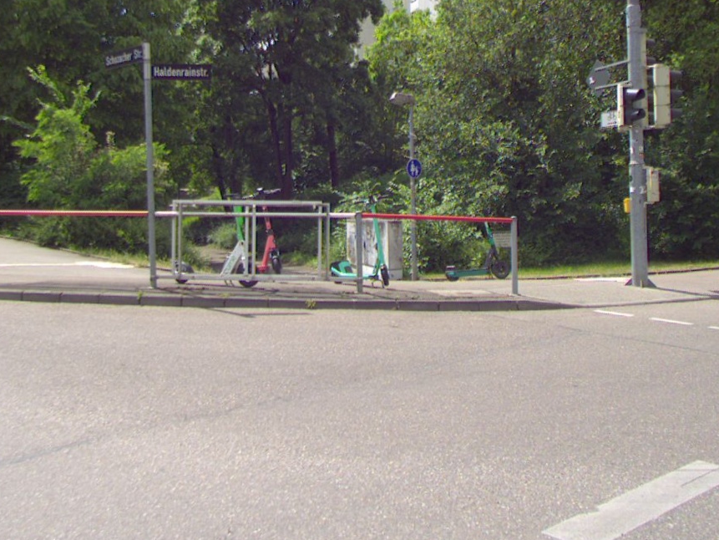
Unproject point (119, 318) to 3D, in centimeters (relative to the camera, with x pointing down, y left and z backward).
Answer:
(48, 253, -869)

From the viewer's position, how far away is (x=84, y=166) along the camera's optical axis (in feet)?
58.4

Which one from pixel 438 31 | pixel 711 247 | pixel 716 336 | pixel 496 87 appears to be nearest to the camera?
pixel 716 336

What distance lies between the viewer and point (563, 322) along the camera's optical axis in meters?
9.05

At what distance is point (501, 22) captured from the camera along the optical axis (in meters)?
20.8

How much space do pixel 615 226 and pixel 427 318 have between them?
13736 millimetres

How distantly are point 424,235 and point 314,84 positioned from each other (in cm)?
1248

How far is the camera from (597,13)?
19.9 m

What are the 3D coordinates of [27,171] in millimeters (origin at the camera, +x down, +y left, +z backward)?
(-2126, 7523, -18302)

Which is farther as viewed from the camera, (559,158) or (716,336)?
(559,158)

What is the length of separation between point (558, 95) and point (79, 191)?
11913 mm

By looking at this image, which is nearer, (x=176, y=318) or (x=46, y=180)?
(x=176, y=318)

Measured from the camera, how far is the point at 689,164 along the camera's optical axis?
62.6 feet

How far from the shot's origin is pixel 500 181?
2038 centimetres

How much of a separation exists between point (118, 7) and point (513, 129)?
38.0ft

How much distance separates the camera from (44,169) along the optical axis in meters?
18.2

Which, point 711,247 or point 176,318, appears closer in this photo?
point 176,318

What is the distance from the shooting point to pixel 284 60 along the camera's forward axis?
31.3m

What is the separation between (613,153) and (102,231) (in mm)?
11704

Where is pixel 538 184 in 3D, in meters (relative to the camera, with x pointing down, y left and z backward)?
(-1.93, -4.14, -19.44)

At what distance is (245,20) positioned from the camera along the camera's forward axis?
2914cm

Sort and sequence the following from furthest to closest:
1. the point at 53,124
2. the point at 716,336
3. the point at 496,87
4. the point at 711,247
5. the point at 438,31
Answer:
the point at 438,31 → the point at 496,87 → the point at 711,247 → the point at 53,124 → the point at 716,336

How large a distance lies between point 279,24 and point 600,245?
17129 millimetres
